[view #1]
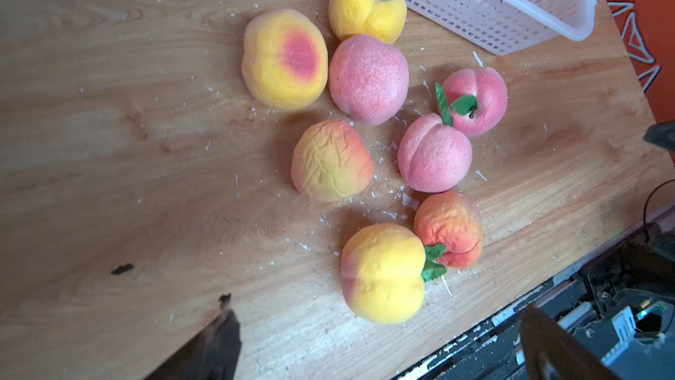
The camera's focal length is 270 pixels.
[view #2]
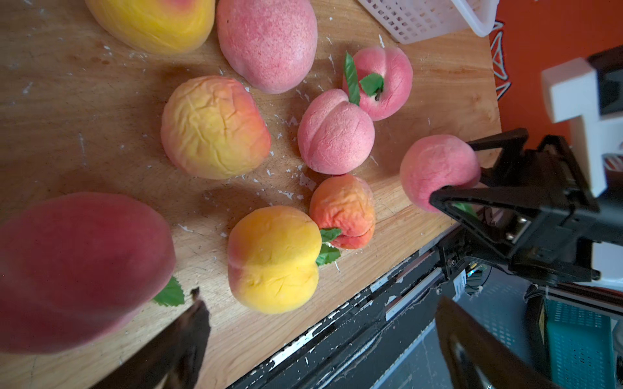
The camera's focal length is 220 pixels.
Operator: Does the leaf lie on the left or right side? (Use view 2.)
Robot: left
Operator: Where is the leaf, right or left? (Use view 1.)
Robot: right
